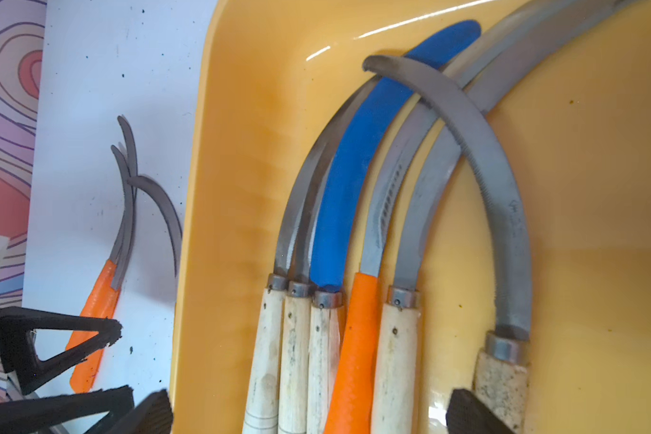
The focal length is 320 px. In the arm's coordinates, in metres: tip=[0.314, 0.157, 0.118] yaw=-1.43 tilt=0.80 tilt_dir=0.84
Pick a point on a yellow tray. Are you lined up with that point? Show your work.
Yellow tray: pixel (639, 126)
Where the gripper would land if lowered vertically: (403, 351)
Gap right in the image ~ 0.097 m
Gap up in the image ~ 0.094 m
Image right, in the arm's axes = (cos(yaw), sin(yaw)) = (cos(-1.43), sin(-1.43)) = (0.140, -0.990)
Image up, in the arm's axes = (-sin(yaw), cos(yaw)) = (0.990, 0.140)
Move = gap right * image right + gap up * image up = 0.097 * (0.140, -0.990) + 0.094 * (0.990, 0.140) = (0.107, -0.083) m
New position = tip + move = (0.314, 0.157) + (0.107, -0.083) = (0.421, 0.074) m
Length of the move = sqrt(0.107**2 + (-0.083)**2) = 0.135 m
Lined up (within 0.02 m)? 0.135 >= 0.02, so no
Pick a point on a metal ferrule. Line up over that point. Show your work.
Metal ferrule: pixel (509, 350)
Where the gripper would land if lowered vertically: (403, 351)
Gap right in the image ~ 0.046 m
Gap up in the image ~ 0.006 m
Image right, in the arm's axes = (cos(yaw), sin(yaw)) = (cos(-1.43), sin(-1.43)) = (0.140, -0.990)
Image up, in the arm's axes = (-sin(yaw), cos(yaw)) = (0.990, 0.140)
Move = gap right * image right + gap up * image up = 0.046 * (0.140, -0.990) + 0.006 * (0.990, 0.140) = (0.012, -0.045) m
New position = tip + move = (0.314, 0.157) + (0.012, -0.045) = (0.326, 0.112) m
Length of the move = sqrt(0.012**2 + (-0.045)**2) = 0.047 m
Already lined up (within 0.02 m)? 0.047 >= 0.02, so no
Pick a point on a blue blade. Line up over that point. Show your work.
Blue blade: pixel (452, 39)
Where the gripper would land if lowered vertically: (403, 351)
Gap right in the image ~ 0.028 m
Gap up in the image ~ 0.155 m
Image right, in the arm's axes = (cos(yaw), sin(yaw)) = (cos(-1.43), sin(-1.43)) = (0.140, -0.990)
Image up, in the arm's axes = (-sin(yaw), cos(yaw)) = (0.990, 0.140)
Move = gap right * image right + gap up * image up = 0.028 * (0.140, -0.990) + 0.155 * (0.990, 0.140) = (0.157, -0.006) m
New position = tip + move = (0.314, 0.157) + (0.157, -0.006) = (0.471, 0.151) m
Length of the move = sqrt(0.157**2 + (-0.006)**2) = 0.157 m
Already lined up (within 0.02 m)? 0.157 >= 0.02, so no
